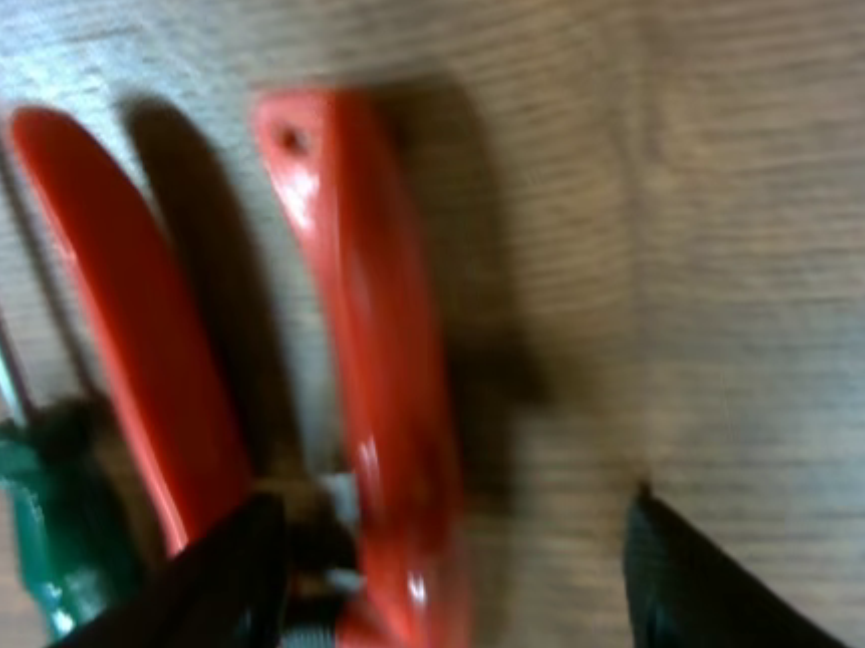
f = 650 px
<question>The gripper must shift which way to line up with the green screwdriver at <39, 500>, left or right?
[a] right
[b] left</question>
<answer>b</answer>
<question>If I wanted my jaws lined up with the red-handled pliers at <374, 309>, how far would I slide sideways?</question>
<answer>left 10 mm</answer>
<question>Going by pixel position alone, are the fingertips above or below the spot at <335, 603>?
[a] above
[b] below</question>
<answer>a</answer>
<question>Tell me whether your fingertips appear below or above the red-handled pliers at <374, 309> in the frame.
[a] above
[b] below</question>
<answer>b</answer>
